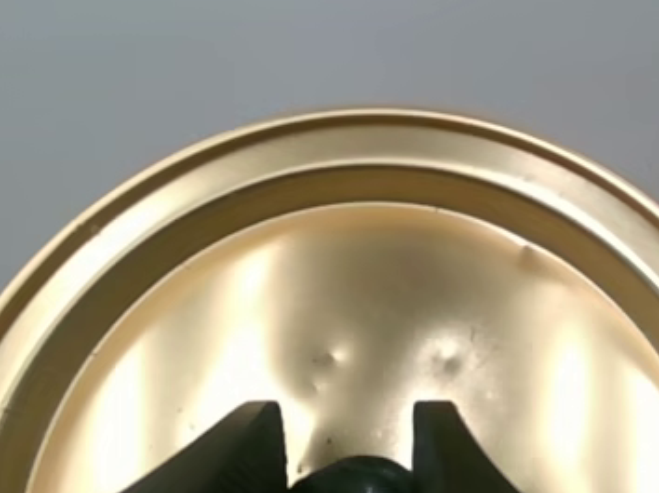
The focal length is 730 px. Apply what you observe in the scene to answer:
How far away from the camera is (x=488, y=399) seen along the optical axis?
0.486 ft

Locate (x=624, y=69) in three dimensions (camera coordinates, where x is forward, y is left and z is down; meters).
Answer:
(0.425, -0.181, -0.109)

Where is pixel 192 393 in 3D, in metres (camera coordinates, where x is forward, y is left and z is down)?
(0.159, 0.029, 0.031)

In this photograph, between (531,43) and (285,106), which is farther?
(285,106)

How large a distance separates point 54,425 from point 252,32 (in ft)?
1.041

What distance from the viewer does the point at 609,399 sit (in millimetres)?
142

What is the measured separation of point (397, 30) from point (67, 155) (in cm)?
23.9

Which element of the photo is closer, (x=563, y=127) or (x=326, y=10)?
(x=326, y=10)

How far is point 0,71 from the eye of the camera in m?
0.466

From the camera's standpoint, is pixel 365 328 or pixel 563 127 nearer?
pixel 365 328

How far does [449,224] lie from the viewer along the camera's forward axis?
0.163 meters

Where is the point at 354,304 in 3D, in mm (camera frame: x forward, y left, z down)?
(160, -6, 13)

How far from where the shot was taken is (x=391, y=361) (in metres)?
0.155

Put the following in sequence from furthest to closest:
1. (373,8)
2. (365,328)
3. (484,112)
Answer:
1. (484,112)
2. (373,8)
3. (365,328)

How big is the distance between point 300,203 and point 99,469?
0.071 meters

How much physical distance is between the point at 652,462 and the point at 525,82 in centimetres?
34.0

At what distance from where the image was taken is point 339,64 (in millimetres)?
442

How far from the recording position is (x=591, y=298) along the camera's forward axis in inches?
5.92

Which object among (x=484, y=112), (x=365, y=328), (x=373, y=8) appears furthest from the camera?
(x=484, y=112)

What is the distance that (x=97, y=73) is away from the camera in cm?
46.2

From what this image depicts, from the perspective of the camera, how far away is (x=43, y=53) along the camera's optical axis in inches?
17.92

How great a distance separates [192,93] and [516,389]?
14.30 inches

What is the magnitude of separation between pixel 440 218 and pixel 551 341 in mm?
37
